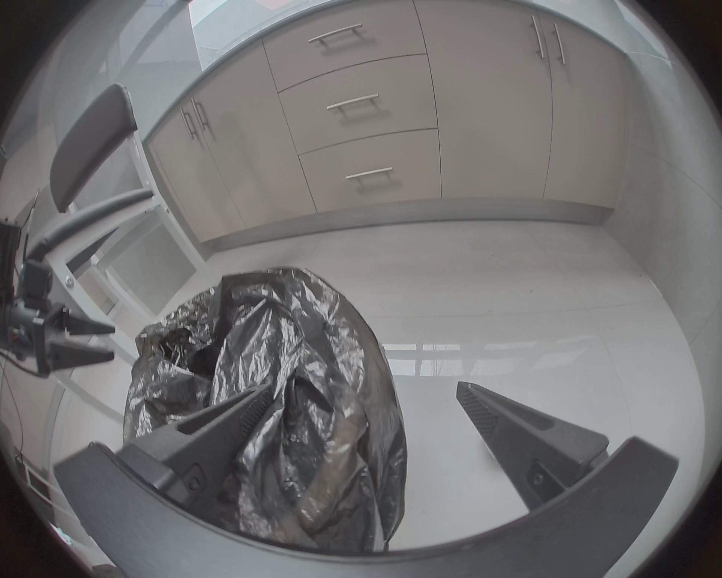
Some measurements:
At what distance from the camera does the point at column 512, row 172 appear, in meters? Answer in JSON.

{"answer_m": 0.461}

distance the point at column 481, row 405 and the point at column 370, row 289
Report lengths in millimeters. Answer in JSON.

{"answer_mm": 443}

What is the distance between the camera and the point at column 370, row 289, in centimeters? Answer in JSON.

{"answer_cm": 50.6}

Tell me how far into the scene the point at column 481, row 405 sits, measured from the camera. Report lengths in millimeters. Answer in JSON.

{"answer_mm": 66}

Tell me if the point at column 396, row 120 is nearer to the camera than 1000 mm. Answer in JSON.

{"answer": true}

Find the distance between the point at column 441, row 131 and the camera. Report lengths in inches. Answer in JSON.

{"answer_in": 17.3}

